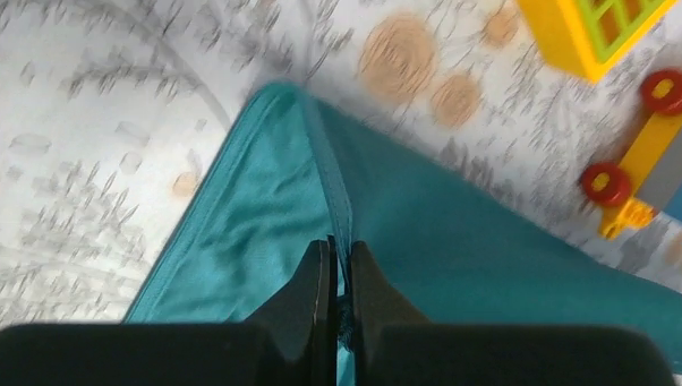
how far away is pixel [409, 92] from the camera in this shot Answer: About 21.9 centimeters.
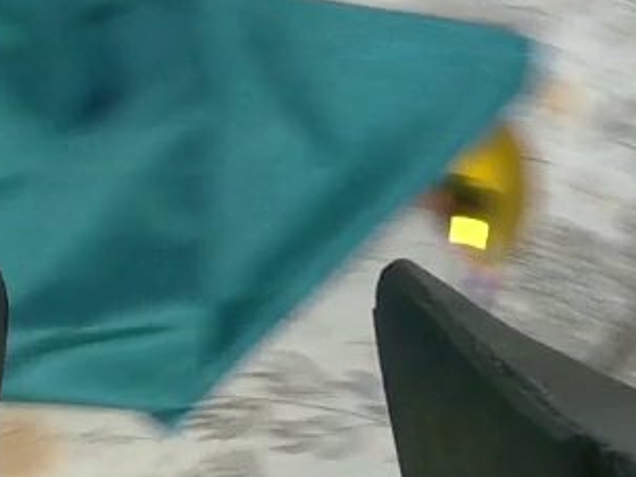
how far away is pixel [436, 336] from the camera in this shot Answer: About 11.6 centimeters.
